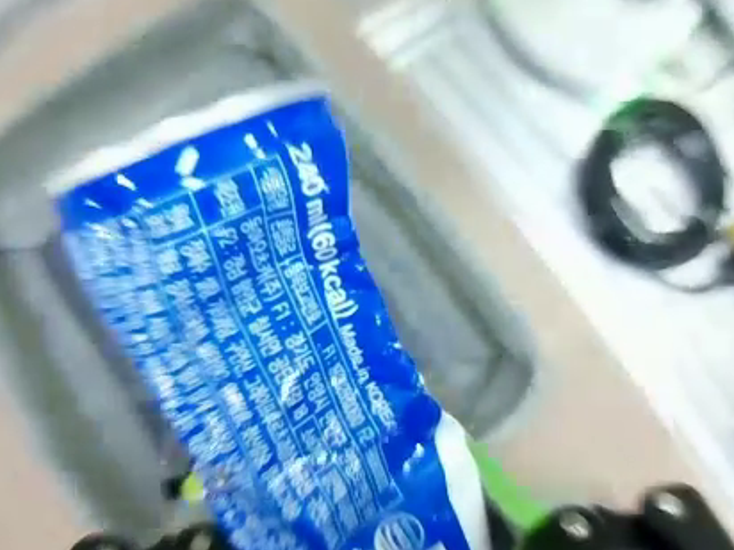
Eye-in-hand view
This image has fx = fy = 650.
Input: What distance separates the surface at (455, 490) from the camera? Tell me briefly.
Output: The camera is 11 cm from the surface at (455, 490).
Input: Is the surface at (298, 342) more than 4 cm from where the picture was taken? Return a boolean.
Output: true
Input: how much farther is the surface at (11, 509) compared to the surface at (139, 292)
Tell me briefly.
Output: Estimated 25 cm.
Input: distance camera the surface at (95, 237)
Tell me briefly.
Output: About 9 cm from the camera.
